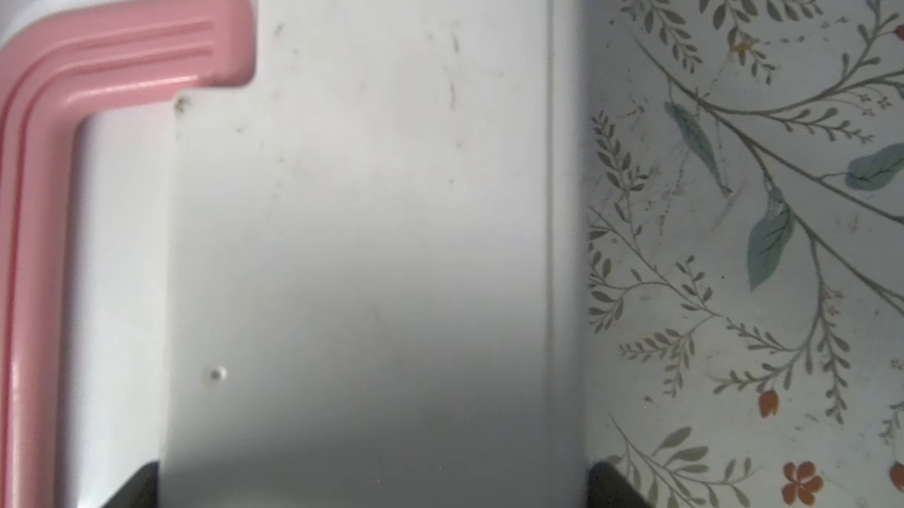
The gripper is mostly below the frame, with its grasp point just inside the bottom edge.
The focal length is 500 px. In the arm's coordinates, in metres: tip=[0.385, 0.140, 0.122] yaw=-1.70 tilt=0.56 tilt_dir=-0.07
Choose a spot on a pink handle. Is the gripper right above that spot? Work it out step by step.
Pink handle: pixel (88, 62)
Where the gripper would land: (373, 494)
Error right in the picture ≈ -0.052 m
Error up in the picture ≈ 0.075 m
Picture right, in the arm's axes = (cos(yaw), sin(yaw)) = (cos(-1.70), sin(-1.70)) = (-0.129, -0.992)
Picture up, in the arm's axes = (-sin(yaw), cos(yaw)) = (0.992, -0.129)
Move = error right · picture right + error up · picture up = -0.052 · (-0.129, -0.992) + 0.075 · (0.992, -0.129) = (0.081, 0.042) m
Target = tip + move = (0.385, 0.140) + (0.081, 0.042) = (0.466, 0.182) m
Distance to move = √(0.081² + 0.042²) = 0.091 m
Lined up (within 0.02 m)? 0.091 ≥ 0.02, so no
